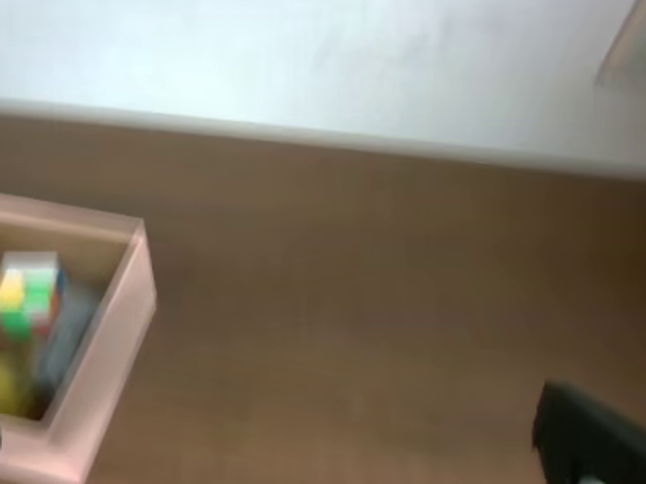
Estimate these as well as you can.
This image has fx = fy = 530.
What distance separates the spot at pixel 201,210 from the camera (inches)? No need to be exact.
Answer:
24
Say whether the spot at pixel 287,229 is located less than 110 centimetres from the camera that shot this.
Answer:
Yes
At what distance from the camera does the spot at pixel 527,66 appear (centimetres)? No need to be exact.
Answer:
67
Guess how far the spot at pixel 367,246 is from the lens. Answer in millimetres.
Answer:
610
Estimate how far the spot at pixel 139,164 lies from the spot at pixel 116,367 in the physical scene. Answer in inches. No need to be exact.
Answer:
12
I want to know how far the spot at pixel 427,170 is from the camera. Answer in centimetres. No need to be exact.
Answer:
72
